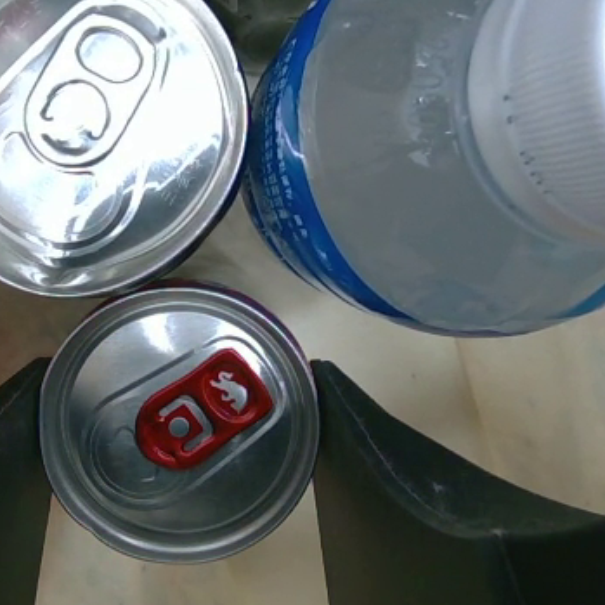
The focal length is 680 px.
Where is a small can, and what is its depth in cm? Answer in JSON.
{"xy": [181, 427], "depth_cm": 12.1}
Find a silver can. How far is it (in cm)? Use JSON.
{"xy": [77, 103], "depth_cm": 10.5}
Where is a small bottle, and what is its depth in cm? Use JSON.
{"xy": [515, 101], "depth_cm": 5.7}
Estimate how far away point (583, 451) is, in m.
0.198
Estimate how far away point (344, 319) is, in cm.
25.3
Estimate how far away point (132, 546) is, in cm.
11.9
